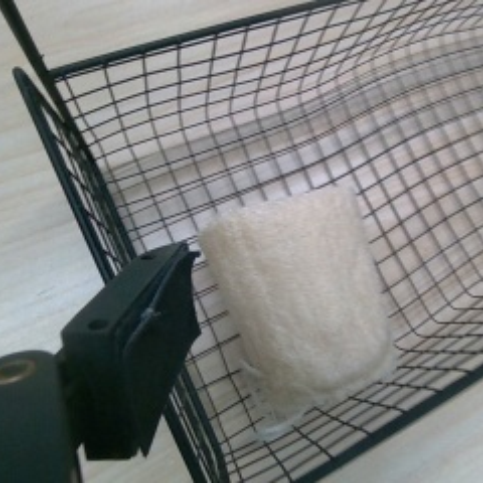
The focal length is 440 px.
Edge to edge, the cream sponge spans 56 mm.
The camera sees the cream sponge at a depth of 150 mm.
